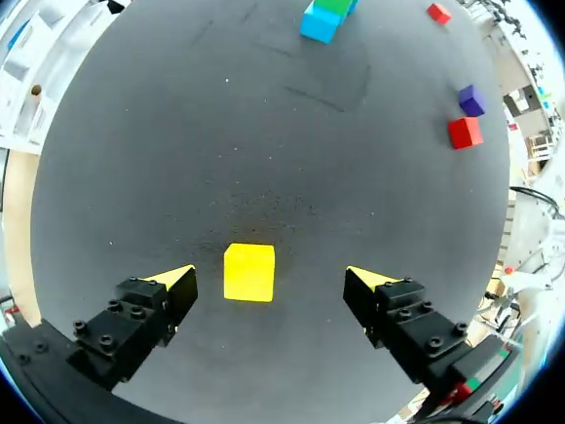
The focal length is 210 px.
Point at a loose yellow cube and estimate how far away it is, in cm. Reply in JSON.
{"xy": [247, 272], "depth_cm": 11.2}
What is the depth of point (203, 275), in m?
0.140
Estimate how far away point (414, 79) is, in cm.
15.2
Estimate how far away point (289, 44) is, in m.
0.149
